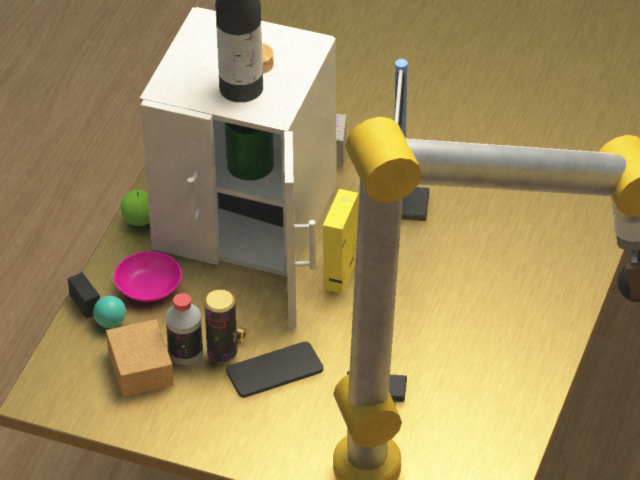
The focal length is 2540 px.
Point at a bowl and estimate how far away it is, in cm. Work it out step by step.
Pixel: (147, 275)
Edges: (114, 276), (180, 276)
Span in the image = 180 - 114 = 66 px
True span ≈ 11.7 cm
Distance = focal length * true span / span in the image = 2540 * 11.7 / 66 = 450.3 cm
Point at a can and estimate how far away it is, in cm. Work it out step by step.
Pixel: (221, 326)
Edges: (206, 327), (236, 325)
Span in the image = sqrt((236 - 206)^2 + (327 - 325)^2) = 30 px
True span ≈ 5.1 cm
Distance = focal length * true span / span in the image = 2540 * 5.1 / 30 = 431.8 cm
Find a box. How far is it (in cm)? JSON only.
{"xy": [83, 294], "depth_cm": 444.0}
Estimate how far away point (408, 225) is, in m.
4.619
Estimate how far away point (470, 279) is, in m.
4.521
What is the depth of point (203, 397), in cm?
432.8
